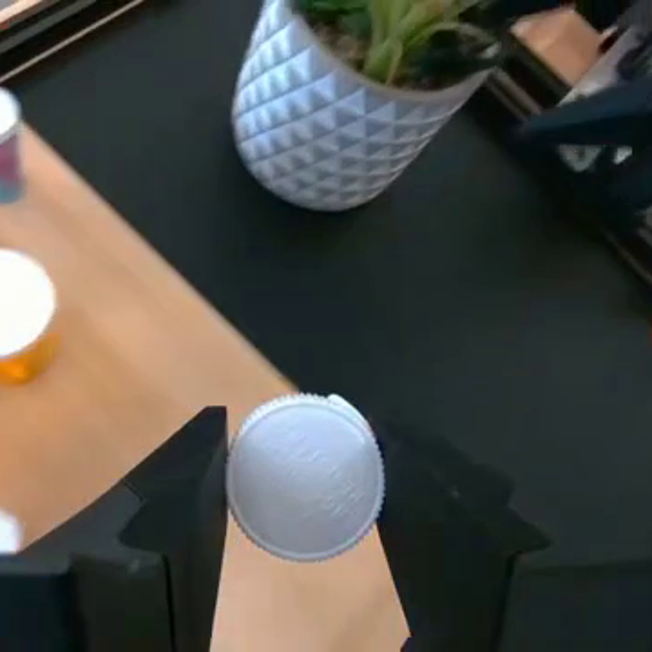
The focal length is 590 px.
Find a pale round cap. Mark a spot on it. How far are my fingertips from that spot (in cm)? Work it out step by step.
Where the fingertips would meet: pixel (300, 435), depth ~ 11.0 cm
Pale round cap: pixel (305, 475), depth ~ 9.3 cm
Ahead = object depth - fingertip depth = 9.3 - 11.0 = -1.7 cm
Right of the fingertips ~ -0.1 cm
Down from the fingertips ~ 0.4 cm
Straight-line distance = sqrt(ahead**2 + right**2 + down**2) = sqrt((-1.7)**2 + (-0.1)**2 + 0.4**2) = 1.7 cm
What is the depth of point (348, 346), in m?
0.394
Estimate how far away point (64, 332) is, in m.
0.302
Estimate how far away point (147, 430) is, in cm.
29.8
